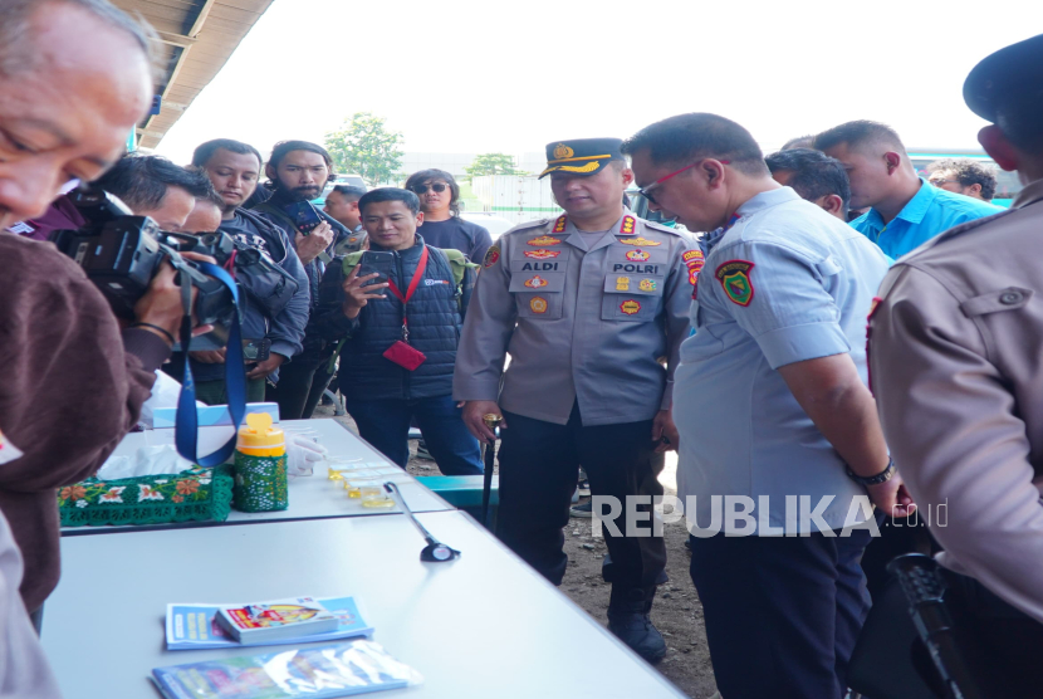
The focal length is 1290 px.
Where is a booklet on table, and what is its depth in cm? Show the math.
Location: (214, 635)
Edges: (166, 627), (372, 627)
Size in pixels = 372 − 166 = 206 px
True size ≈ 22.0 cm
Depth = focal length × true size ÷ size in pixels = 1290 × 22.0 ÷ 206 = 137.8 cm
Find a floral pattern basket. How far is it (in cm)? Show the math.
Location: (148, 498)
Edges: (58, 507), (230, 492)
Size in pixels = √((230 − 58)² + (507 − 492)²) = 173 px
True size ≈ 22.9 cm
Depth = focal length × true size ÷ size in pixels = 1290 × 22.9 ÷ 173 = 170.8 cm
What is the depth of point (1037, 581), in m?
1.12
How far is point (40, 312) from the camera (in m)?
1.13
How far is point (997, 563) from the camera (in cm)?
113.6
